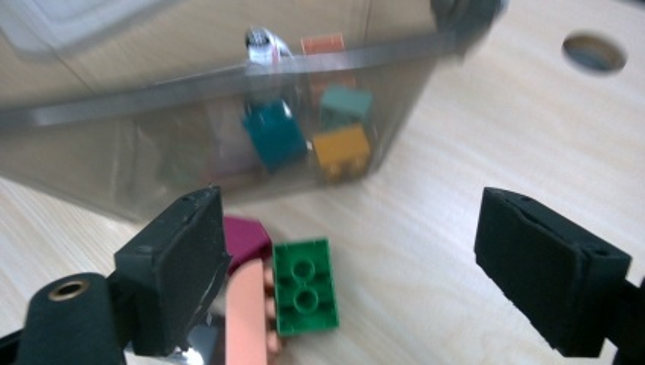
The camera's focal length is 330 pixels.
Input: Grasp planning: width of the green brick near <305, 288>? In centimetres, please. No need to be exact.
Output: 3cm.
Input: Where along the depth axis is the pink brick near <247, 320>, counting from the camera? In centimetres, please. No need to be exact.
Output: 16cm.
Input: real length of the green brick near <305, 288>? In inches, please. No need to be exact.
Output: 2in.
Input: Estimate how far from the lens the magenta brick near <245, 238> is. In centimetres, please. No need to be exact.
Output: 18cm.
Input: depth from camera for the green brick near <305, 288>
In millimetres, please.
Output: 178mm.
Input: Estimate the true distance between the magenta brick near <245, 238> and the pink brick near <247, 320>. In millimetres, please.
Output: 42mm.
